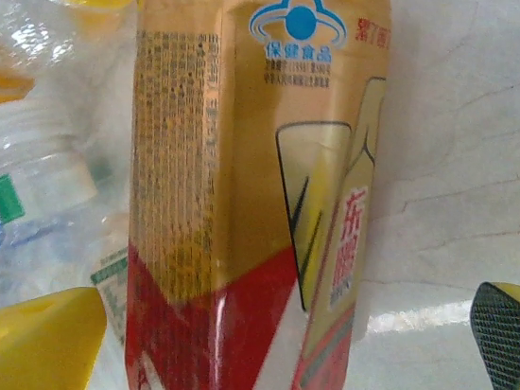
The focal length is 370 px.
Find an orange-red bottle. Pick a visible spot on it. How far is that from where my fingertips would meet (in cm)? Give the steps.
Where the fingertips would meet: at (287, 304), depth ≈ 9.3 cm
Orange-red bottle: at (258, 191), depth ≈ 7.8 cm
Ahead = object depth - fingertip depth = 7.8 - 9.3 = -1.5 cm
Right of the fingertips ≈ -0.6 cm
Down from the fingertips ≈ -2.9 cm
Straight-line distance = √(ahead² + right² + down²) = √((-1.5)² + (-0.6)² + (-2.9)²) = 3.3 cm
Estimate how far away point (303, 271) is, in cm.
8.5
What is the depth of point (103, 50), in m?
0.176
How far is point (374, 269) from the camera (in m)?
0.137
